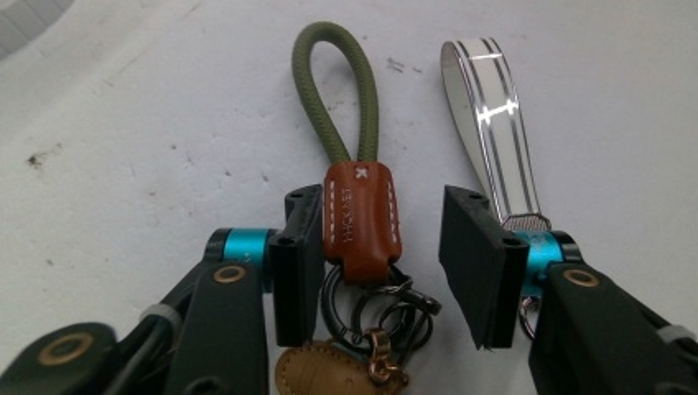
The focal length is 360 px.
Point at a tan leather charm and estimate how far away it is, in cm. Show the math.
Location: (362, 232)
Edge pixels: (362, 162), (362, 283)
Size in pixels = 283 - 162 = 121 px
True size ≈ 3.9 cm
Depth = focal length * true size / size in pixels = 360 * 3.9 / 121 = 11.6 cm
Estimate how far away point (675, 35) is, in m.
0.158
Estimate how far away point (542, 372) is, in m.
0.068
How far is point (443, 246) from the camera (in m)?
0.105
